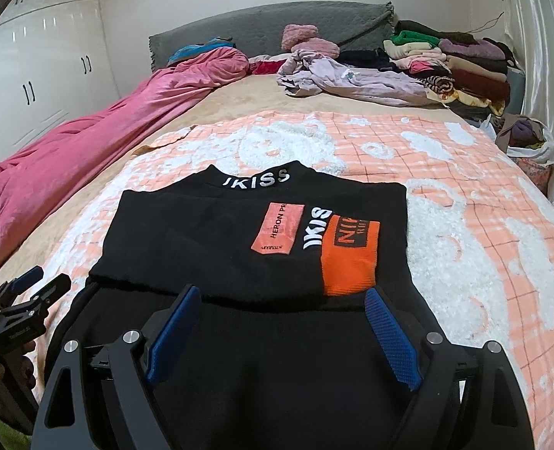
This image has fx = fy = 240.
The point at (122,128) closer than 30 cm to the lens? no
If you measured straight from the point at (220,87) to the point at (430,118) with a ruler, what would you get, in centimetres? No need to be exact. Straight line: 115 cm.
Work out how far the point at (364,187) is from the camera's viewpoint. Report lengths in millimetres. Maybe 278 mm.
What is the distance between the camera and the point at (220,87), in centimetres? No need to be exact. Looks like 120 cm.
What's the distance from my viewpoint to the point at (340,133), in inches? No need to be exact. 18 in or so.
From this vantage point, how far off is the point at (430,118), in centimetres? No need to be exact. Maybe 53 cm.
